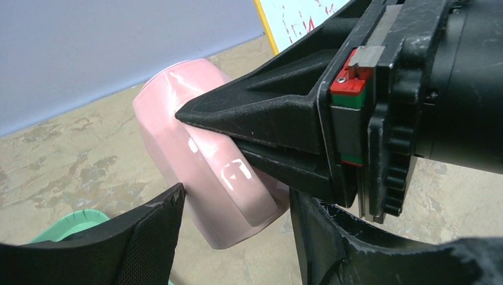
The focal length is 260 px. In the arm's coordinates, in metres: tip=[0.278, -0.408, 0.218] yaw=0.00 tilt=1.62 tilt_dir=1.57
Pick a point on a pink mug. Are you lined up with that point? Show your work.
Pink mug: pixel (236, 197)
Where the gripper would land if lowered straight down: (241, 188)
Offset right in the picture: about 0.001 m
Offset up in the picture: about -0.028 m
Picture right, in the arm's axes = (cos(yaw), sin(yaw)) = (cos(0.00), sin(0.00)) = (1.000, 0.000)
Picture up, in the arm's axes = (-sin(yaw), cos(yaw)) = (0.000, 1.000)
Move = offset right * picture right + offset up * picture up = 0.001 * (1.000, 0.000) + (-0.028) * (0.000, 1.000) = (0.001, -0.028) m
Goal = tip + move = (0.278, -0.408) + (0.001, -0.028) = (0.279, -0.436) m
Distance to move = sqrt(0.001^2 + (-0.028)^2) = 0.028 m
Lined up (within 0.02 m)? 0.028 >= 0.02, so no
